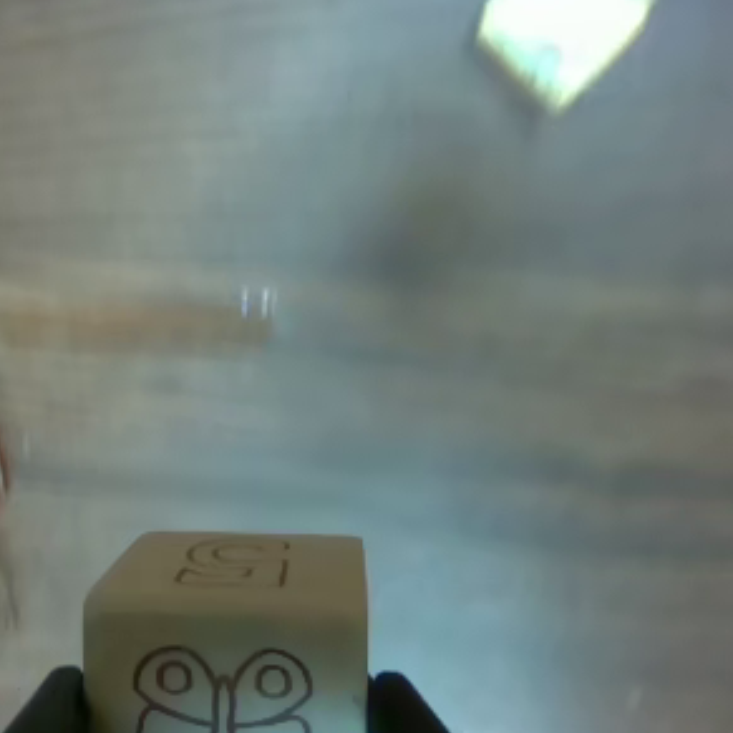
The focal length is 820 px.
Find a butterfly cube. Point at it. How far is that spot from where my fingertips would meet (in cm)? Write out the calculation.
Where the fingertips would meet: pixel (253, 714), depth ≈ 9.5 cm
Butterfly cube: pixel (225, 615), depth ≈ 8.5 cm
Ahead = object depth − fingertip depth = 8.5 − 9.5 = -1.0 cm
Right of the fingertips ≈ -0.3 cm
Down from the fingertips ≈ -1.4 cm
Total distance = √(ahead² + right² + down²) = √((-1.0)² + (-0.3)² + (-1.4)²) = 1.7 cm
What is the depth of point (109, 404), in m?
0.28
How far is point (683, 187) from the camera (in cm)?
22.6
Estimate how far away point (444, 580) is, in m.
0.28
